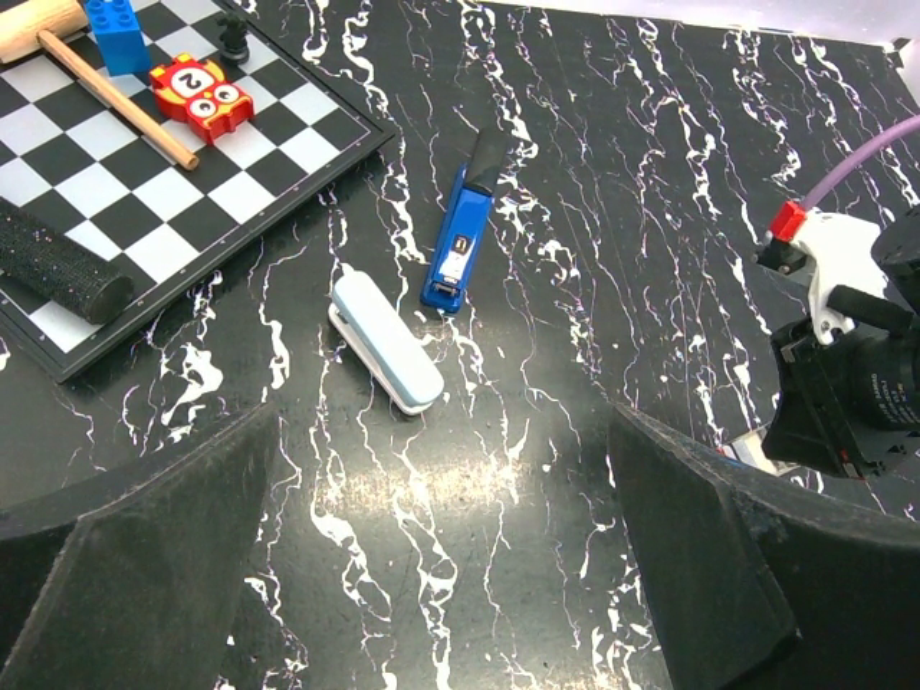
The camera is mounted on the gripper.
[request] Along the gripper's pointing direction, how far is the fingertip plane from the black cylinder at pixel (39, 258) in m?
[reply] 0.179 m
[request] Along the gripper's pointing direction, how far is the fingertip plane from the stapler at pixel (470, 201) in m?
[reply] 0.285 m
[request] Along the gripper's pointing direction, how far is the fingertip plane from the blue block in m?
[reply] 0.368 m
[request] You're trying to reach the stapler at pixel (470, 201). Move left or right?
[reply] right
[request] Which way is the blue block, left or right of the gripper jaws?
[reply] left
